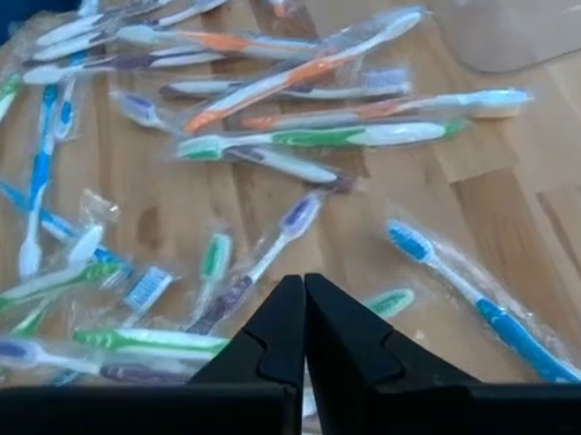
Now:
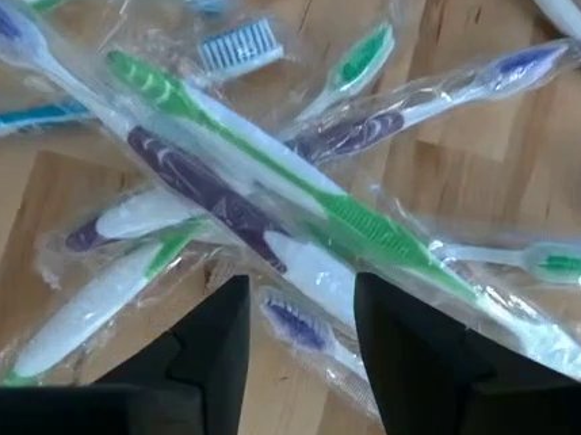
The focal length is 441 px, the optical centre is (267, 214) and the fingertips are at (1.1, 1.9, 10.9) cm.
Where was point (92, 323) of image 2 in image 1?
out of view
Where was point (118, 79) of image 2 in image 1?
[82, 347]
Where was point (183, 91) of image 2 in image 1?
[118, 334]
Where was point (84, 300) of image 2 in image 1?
out of view
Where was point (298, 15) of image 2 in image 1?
[174, 250]
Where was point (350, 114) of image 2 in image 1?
[222, 289]
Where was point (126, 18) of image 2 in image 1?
[76, 311]
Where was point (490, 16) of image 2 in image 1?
[277, 192]
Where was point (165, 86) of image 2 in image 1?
[107, 336]
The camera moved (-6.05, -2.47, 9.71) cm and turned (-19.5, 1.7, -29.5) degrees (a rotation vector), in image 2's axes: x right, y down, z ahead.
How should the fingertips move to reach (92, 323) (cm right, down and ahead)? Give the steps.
Same point in image 1: out of view, so can't triangulate
Depth by eye ~ 14.2 cm
Right of the camera = (x - centre x) * depth / focal length = (92 - 267) * 14.2 / 441 = -5.6 cm
Down from the camera = (y - centre y) * depth / focal length = (323 - 214) * 14.2 / 441 = 3.5 cm
From the fingertips = (right, down, depth) - fingertips = (-5.6, 3.5, 14.2) - (1.1, 1.9, 10.9) = (-6.7, 1.6, 3.3) cm
Between the fingers? no
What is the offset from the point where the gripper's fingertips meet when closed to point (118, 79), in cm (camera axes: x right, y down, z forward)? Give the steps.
Same point in image 1: (82, 347)
Lens distortion: small
Corrected for the turn = (82, 347) rotated by (19.5, -1.7, 29.5) degrees = (64, 89)
Disparity in x = 64 - 118 = -54 px
Pixels from centre = 64 - 267 = -203 px
Depth = (focal length * move right - pixels from centre * move ahead) / disparity = (441 * (-6.05) - (-203) * 9.71) / (-54) = (-2668.05 - (-1971.13)) / (-54) = -696.92 / (-54) = 12.9 cm
Right of the camera = (x - centre x) * depth / focal length = (118 - 267) * 12.9 / 441 = -4.4 cm
Down from the camera = (y - centre y) * depth / focal length = (79 - 214) * 12.9 / 441 = -3.9 cm
From the fingertips = (right, down, depth) - fingertips = (-4.4, -3.9, 12.9) - (1.1, 1.9, 10.9) = (-5.5, -5.8, 2.0) cm
Between the fingers? no
